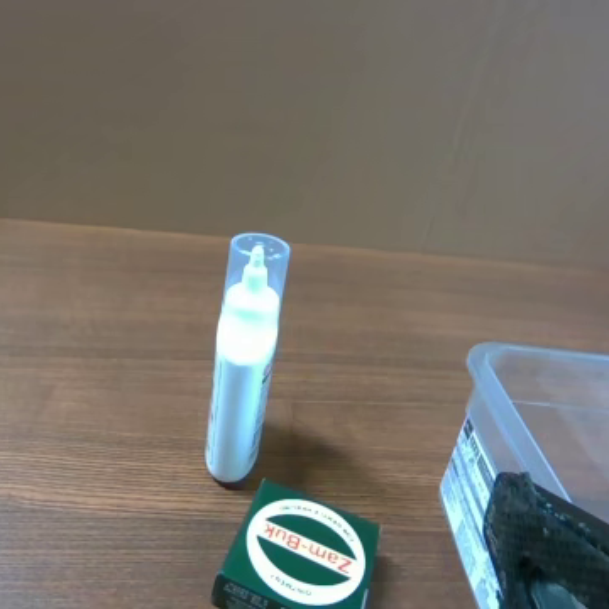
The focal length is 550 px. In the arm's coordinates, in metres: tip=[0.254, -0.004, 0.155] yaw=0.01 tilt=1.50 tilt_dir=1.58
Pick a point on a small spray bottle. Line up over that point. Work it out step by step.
Small spray bottle: at (256, 269)
Spot straight below the gripper: below the picture
Offset right in the picture ~ 0.019 m
Offset up in the picture ~ 0.178 m
Picture right, in the arm's axes = (cos(yaw), sin(yaw)) = (cos(0.01), sin(0.01)) = (1.000, 0.010)
Picture up, in the arm's axes = (-sin(yaw), cos(yaw)) = (-0.010, 1.000)
Move = offset right * picture right + offset up * picture up = 0.019 * (1.000, 0.010) + 0.178 * (-0.010, 1.000) = (0.017, 0.178) m
Target = tip + move = (0.254, -0.004) + (0.017, 0.178) = (0.271, 0.174) m
Length of the move = sqrt(0.017**2 + 0.178**2) = 0.179 m
Lined up to begin with (within 0.02 m)? 0.179 >= 0.02, so no
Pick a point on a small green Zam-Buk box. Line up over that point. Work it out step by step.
Small green Zam-Buk box: at (301, 552)
Spot straight below the gripper: below the picture
Offset right in the picture ~ 0.052 m
Offset up in the picture ~ 0.099 m
Picture right, in the arm's axes = (cos(yaw), sin(yaw)) = (cos(0.01), sin(0.01)) = (1.000, 0.010)
Picture up, in the arm's axes = (-sin(yaw), cos(yaw)) = (-0.010, 1.000)
Move = offset right * picture right + offset up * picture up = 0.052 * (1.000, 0.010) + 0.099 * (-0.010, 1.000) = (0.051, 0.100) m
Target = tip + move = (0.254, -0.004) + (0.051, 0.100) = (0.305, 0.096) m
Length of the move = sqrt(0.051**2 + 0.100**2) = 0.112 m
Lined up to begin with (within 0.02 m)? 0.112 >= 0.02, so no
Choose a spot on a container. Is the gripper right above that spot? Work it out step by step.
Container: at (584, 420)
Spot straight below the gripper: below the picture
Offset right in the picture ~ 0.217 m
Offset up in the picture ~ 0.171 m
Picture right, in the arm's axes = (cos(yaw), sin(yaw)) = (cos(0.01), sin(0.01)) = (1.000, 0.010)
Picture up, in the arm's axes = (-sin(yaw), cos(yaw)) = (-0.010, 1.000)
Move = offset right * picture right + offset up * picture up = 0.217 * (1.000, 0.010) + 0.171 * (-0.010, 1.000) = (0.215, 0.173) m
Target = tip + move = (0.254, -0.004) + (0.215, 0.173) = (0.469, 0.169) m
Length of the move = sqrt(0.215**2 + 0.173**2) = 0.276 m
Lined up (within 0.02 m)? 0.276 >= 0.02, so no
